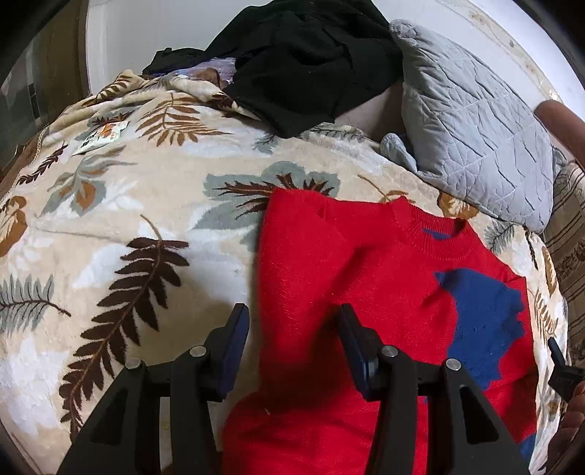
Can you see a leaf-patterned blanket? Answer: Yes.
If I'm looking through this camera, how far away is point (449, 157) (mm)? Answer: 255mm.
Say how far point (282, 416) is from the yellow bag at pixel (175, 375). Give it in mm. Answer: There isn't a yellow bag in this view.
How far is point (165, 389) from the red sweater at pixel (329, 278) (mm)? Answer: 121mm.
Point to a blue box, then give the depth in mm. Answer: I don't see a blue box.
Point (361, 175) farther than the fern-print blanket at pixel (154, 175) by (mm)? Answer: 70mm.
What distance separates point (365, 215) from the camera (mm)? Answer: 222mm.
